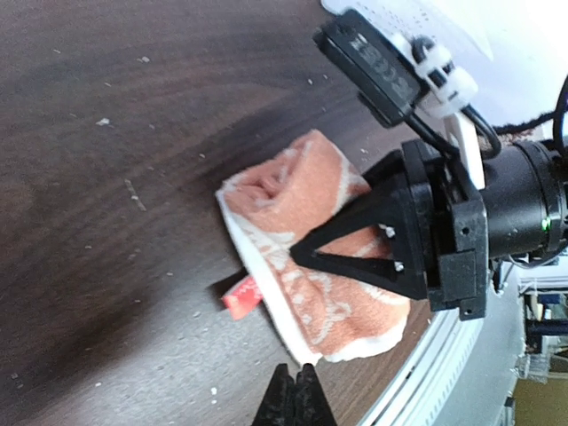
Find the depth of pixel (x=232, y=401). [cm] Digits only.
15.7
How far back from the lens is pixel (x=107, y=177)? [cm] Digits only.
13.1
Length of the straight line joining pixel (x=107, y=177) and the orange towel at (x=302, y=190)? [cm] Digits only.
9.9
Tell me which of pixel (x=473, y=66) and pixel (x=335, y=237) sits nearer to the lens.
pixel (x=335, y=237)
how far away is the orange towel at (x=302, y=190) from the camera in this shot
[cm] Digits only.
13.6
Determine the distance from pixel (x=407, y=248) to pixel (x=232, y=401). [cm] Digits only.
13.4
